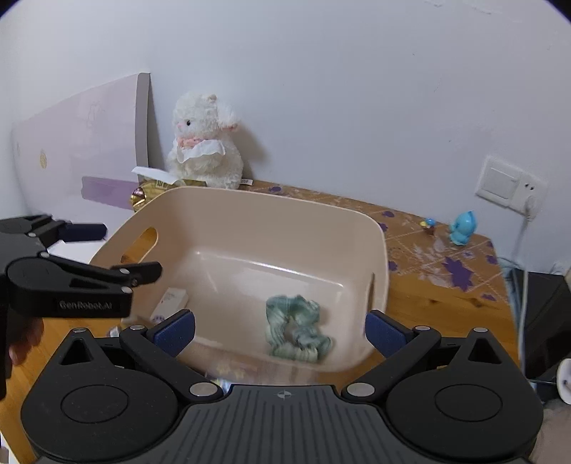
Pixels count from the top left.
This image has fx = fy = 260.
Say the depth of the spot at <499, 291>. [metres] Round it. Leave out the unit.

0.36

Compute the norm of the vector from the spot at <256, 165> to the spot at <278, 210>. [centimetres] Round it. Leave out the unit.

30

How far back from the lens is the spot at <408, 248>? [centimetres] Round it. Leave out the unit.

44

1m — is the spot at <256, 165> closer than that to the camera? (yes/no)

Yes.

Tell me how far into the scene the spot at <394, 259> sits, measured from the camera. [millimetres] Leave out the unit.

420

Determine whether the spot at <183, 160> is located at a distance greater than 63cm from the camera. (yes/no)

No.

